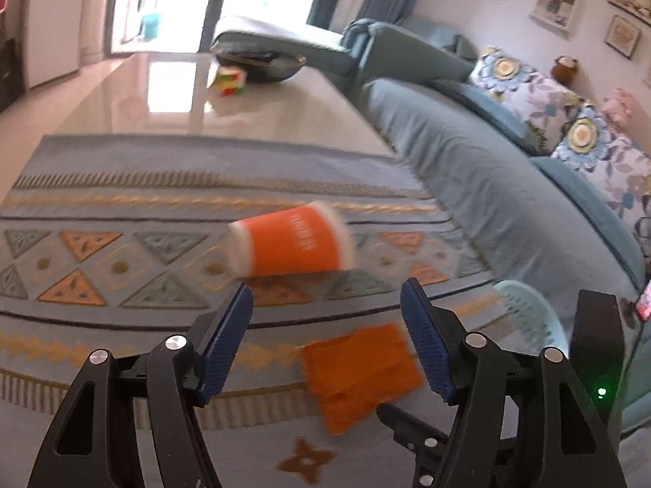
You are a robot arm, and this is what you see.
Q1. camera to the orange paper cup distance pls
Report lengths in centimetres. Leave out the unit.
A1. 26.0

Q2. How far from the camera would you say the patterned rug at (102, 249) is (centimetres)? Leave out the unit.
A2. 22.1

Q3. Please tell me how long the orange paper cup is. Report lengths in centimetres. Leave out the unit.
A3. 12.3

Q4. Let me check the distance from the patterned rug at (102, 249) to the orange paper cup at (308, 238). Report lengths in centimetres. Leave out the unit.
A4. 21.5

